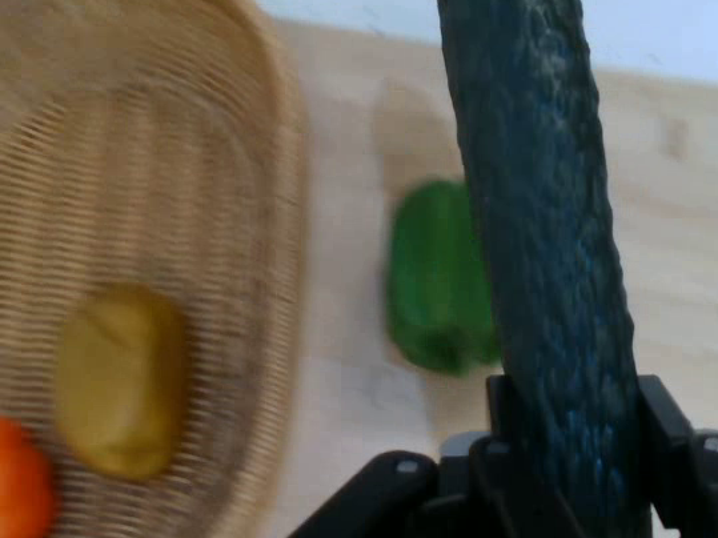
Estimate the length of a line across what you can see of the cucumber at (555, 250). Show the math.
True size ≈ 2.6 cm
Edge pixels: (489, 262), (613, 240)
Apparent size = √((613 - 489)² + (262 - 240)²) = 126 px
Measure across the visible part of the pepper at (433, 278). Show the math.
True size ≈ 9.0 cm
Edge pixels: (419, 186), (449, 375)
Apparent size = √((449 - 419)² + (375 - 186)²) = 191 px
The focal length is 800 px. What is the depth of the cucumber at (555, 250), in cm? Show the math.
Distance = focal length · true size / apparent size = 800 · 2.6 / 126 = 16.5 cm
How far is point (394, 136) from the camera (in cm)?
43.7
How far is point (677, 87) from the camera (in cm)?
42.3
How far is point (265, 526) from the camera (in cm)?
38.3
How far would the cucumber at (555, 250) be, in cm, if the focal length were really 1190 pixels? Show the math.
Distance = focal length · true size / apparent size = 1190 · 2.6 / 126 = 24.6 cm
